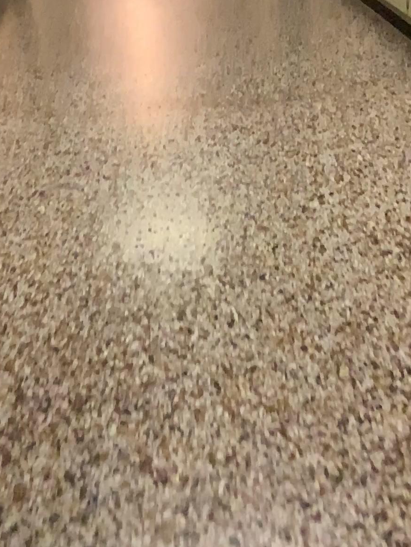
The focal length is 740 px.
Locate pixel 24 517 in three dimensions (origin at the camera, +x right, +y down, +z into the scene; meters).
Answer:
(-0.39, 0.52, 1.65)

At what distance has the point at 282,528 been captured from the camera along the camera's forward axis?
1621 millimetres

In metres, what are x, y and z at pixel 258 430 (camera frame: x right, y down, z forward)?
(0.13, 0.38, 1.85)

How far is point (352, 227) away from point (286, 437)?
102 cm

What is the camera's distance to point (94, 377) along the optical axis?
6.58ft

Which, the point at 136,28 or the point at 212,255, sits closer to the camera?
the point at 212,255

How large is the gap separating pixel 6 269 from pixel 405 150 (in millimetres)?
1715

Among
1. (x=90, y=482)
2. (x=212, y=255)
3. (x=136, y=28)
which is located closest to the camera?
(x=90, y=482)

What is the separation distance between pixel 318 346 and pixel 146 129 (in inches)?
65.5

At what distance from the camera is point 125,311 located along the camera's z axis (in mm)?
2244

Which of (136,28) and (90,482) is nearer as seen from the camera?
(90,482)

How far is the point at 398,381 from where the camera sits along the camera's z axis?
197 cm

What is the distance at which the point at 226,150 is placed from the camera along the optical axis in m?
3.18

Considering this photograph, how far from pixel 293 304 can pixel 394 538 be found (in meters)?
0.82

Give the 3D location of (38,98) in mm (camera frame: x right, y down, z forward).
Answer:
(-870, -910, 3788)

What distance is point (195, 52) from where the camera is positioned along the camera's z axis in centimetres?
431

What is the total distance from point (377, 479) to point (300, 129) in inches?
77.3

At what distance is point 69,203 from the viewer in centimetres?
282

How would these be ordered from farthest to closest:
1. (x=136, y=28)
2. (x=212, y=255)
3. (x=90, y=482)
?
(x=136, y=28)
(x=212, y=255)
(x=90, y=482)

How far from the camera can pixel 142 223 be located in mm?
2674

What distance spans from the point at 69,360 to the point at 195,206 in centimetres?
92

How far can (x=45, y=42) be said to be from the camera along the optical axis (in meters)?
4.58
